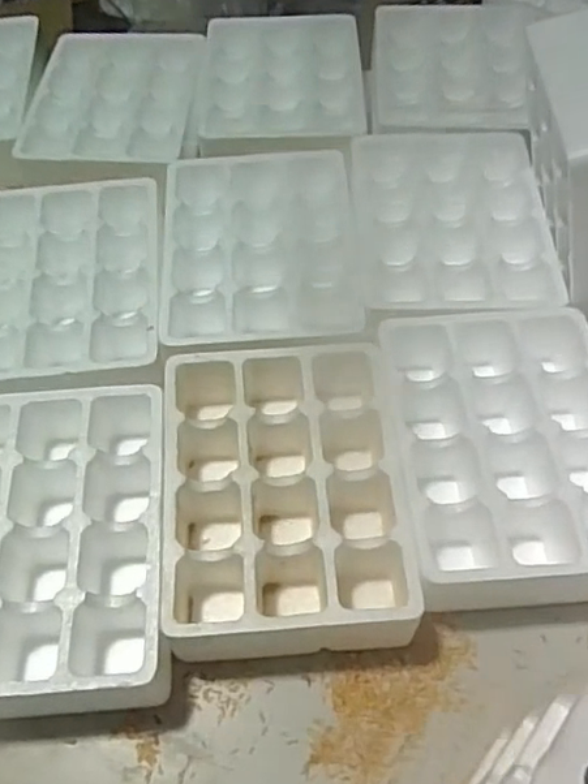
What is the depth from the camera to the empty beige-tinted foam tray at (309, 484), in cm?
60.5
